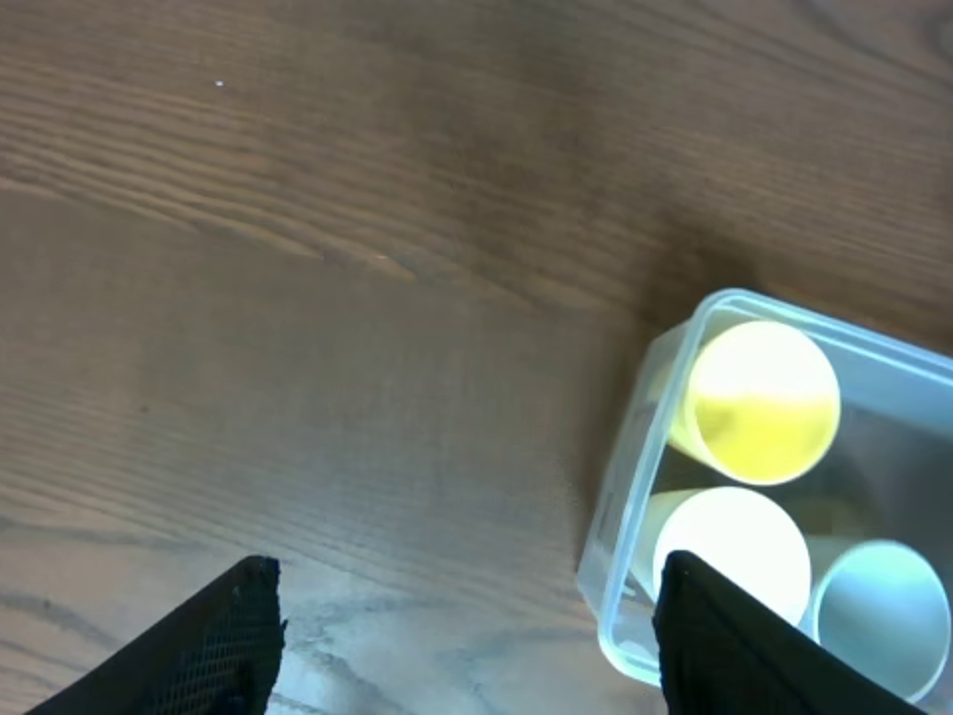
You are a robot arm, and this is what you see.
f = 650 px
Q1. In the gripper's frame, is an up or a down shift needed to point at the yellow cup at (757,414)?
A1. To aim directly at the yellow cup at (757,414), the end effector must shift, in its own frame, down.

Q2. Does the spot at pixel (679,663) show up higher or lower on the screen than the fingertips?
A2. In the photo, the spot at pixel (679,663) appears lower than the fingertips.

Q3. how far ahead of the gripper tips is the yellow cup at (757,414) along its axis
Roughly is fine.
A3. I'd say 22 centimeters.

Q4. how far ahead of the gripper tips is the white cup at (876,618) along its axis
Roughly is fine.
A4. I'd say 17 centimeters.

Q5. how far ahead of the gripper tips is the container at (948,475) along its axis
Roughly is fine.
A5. I'd say 26 centimeters.

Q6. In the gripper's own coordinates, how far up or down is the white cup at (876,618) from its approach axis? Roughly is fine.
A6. 19 centimeters down relative to the gripper axis.

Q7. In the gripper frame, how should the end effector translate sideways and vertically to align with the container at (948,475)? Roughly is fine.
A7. In the tool frame, pointing the fingers straight at the container at (948,475) calls for a shift of 31 centimeters to the right and 17 centimeters down.

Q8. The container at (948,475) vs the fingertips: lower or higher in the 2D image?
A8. In the 2D image, the container at (948,475) appears higher than the fingertips.

